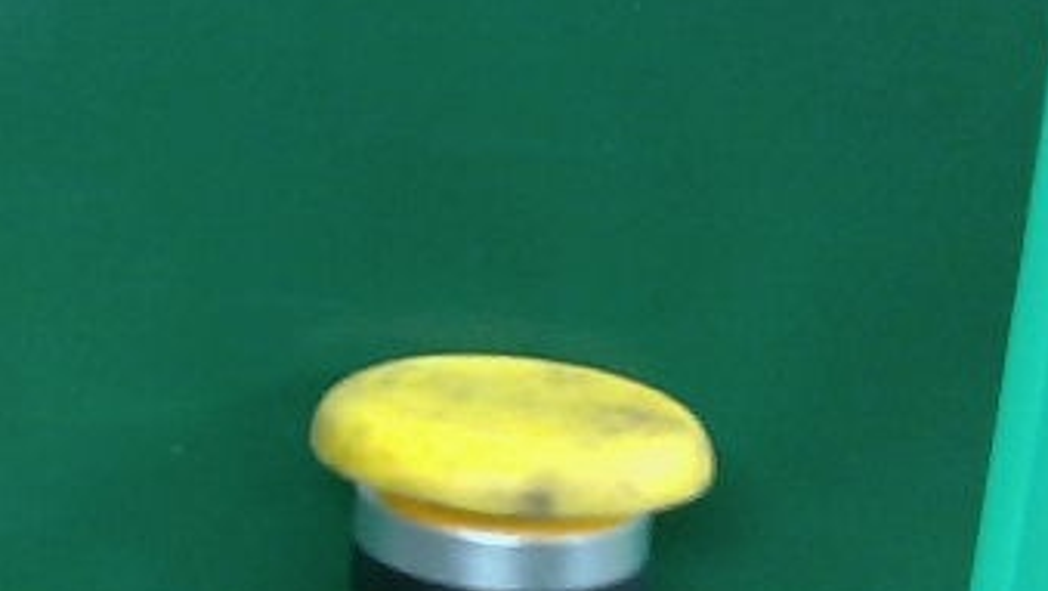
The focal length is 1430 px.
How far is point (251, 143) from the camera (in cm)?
14.4
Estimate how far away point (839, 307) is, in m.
0.152
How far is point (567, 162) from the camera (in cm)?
14.7
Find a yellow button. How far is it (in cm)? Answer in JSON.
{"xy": [452, 431], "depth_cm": 14.0}
